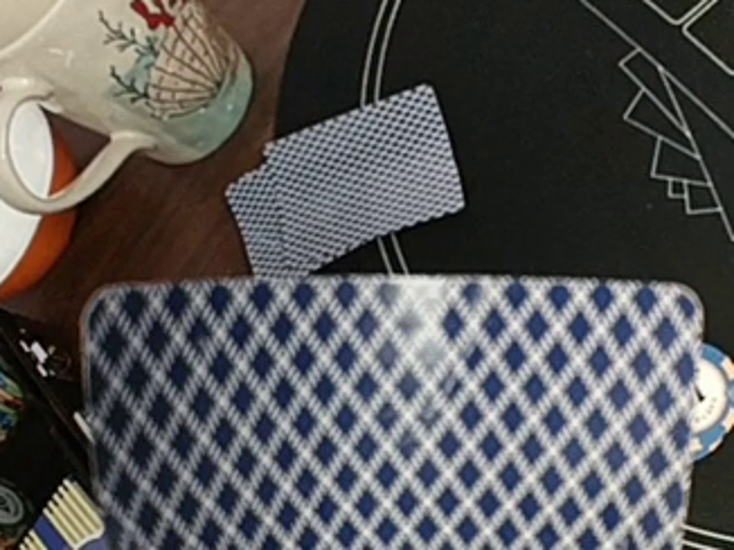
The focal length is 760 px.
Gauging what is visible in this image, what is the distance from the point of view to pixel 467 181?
32.1 cm

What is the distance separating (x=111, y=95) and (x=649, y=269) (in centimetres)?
23.2

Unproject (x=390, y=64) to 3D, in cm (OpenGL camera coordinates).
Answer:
(1.1, 10.0, -34.9)

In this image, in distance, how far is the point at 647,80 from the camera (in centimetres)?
30.2

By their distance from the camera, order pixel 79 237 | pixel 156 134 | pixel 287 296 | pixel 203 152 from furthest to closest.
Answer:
pixel 79 237 > pixel 203 152 > pixel 156 134 > pixel 287 296

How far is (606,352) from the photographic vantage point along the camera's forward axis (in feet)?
0.215

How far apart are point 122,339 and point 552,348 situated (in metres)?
0.038

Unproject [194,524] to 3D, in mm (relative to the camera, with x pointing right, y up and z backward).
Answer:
(-16, -23, -65)

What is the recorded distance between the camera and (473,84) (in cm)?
33.1

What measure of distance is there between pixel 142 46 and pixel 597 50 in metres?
0.194

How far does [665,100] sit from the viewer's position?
297 mm

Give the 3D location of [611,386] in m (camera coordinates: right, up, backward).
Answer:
(0.022, -0.010, -0.066)

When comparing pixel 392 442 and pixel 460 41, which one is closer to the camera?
pixel 392 442

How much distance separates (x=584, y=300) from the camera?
0.065m

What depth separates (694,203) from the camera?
28.3cm

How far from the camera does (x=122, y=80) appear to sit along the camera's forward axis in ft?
0.973

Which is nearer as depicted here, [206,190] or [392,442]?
[392,442]

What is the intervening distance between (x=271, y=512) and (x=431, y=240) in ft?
0.853

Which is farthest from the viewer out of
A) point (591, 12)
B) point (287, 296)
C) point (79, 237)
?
point (79, 237)

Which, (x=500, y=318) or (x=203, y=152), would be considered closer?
(x=500, y=318)

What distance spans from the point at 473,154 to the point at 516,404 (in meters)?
0.267

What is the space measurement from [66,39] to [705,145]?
10.08 inches

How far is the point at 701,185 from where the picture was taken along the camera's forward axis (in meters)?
0.283
